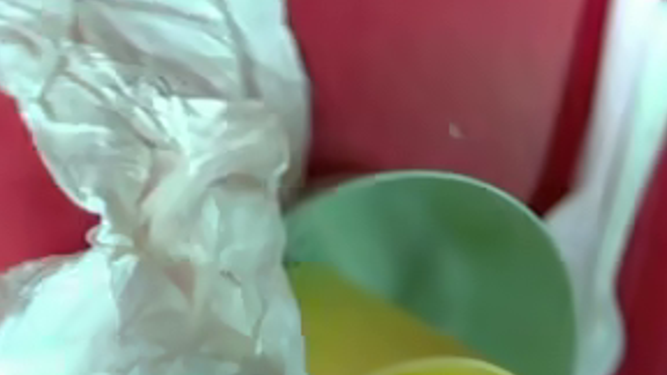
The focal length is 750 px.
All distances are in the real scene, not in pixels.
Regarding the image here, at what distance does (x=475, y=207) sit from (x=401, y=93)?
0.154 feet

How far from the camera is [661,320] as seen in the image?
29.3 cm

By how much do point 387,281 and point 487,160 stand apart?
5.4 centimetres

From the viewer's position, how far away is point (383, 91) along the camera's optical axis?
0.767 ft

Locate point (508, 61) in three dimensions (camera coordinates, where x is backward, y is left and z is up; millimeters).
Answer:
(-247, -56, 41)

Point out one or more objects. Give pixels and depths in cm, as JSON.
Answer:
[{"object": "green bowl", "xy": [452, 265], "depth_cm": 23.3}]

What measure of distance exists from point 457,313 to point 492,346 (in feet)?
0.05

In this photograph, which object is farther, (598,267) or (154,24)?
(598,267)

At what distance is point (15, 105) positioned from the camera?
194 millimetres

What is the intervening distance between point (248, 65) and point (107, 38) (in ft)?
0.12

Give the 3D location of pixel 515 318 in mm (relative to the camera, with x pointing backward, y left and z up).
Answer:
(-231, -53, -39)

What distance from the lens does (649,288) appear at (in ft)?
0.96

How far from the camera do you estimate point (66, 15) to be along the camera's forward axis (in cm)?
17.9

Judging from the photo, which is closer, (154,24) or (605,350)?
(154,24)

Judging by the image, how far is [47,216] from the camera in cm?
20.5

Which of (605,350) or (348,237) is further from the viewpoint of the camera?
(605,350)

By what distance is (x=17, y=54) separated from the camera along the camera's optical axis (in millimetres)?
174

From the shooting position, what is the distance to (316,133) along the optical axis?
0.23 m
